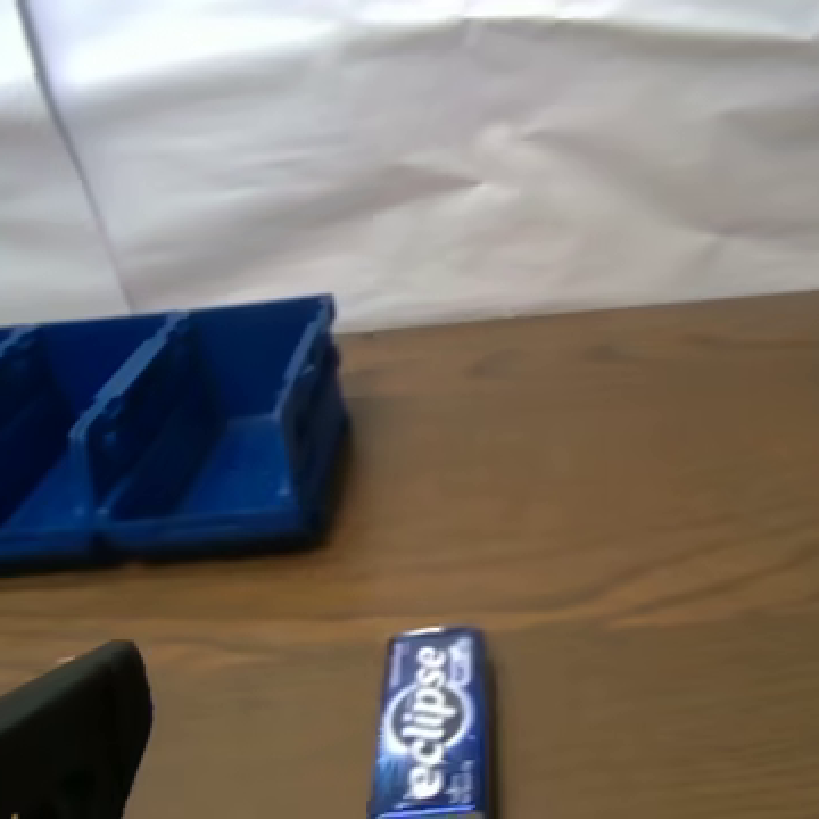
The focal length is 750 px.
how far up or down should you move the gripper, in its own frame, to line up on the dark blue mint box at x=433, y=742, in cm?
down: 14.6
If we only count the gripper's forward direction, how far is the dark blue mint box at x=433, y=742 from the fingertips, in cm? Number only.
9.8
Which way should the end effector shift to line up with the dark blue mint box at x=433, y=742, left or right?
left
